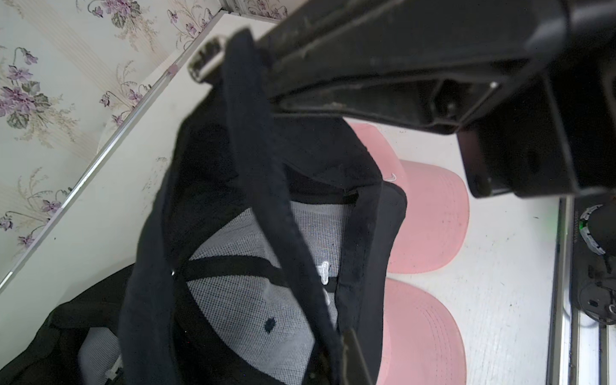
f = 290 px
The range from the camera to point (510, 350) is 0.322 m.
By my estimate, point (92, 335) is 0.406 m from the camera.
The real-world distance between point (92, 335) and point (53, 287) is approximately 0.118 m.
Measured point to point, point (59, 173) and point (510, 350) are 0.717 m apart.
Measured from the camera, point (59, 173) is 0.534 m away.
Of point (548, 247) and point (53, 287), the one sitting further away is point (53, 287).
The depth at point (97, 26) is 0.516 m.
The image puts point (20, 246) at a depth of 0.513 m.
